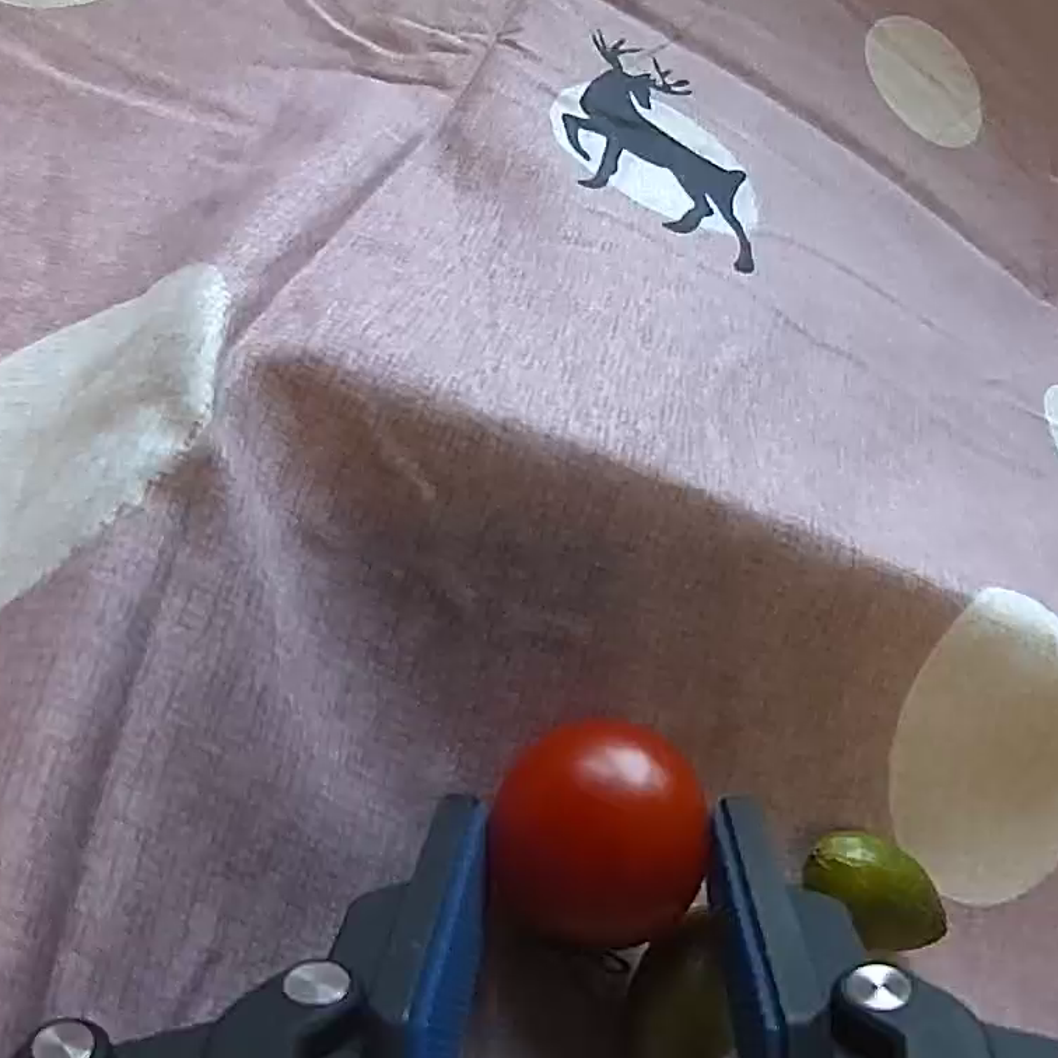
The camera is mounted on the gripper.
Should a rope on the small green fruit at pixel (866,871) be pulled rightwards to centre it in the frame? No.
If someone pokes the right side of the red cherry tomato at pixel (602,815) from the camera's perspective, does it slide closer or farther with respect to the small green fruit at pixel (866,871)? Farther.
